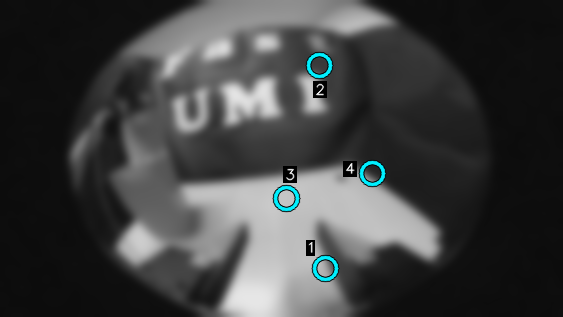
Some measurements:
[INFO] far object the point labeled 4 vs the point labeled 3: The point labeled 4
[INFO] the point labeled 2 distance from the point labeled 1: 111.7 cm
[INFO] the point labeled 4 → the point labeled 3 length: 78.0 cm
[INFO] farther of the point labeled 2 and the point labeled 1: The point labeled 2
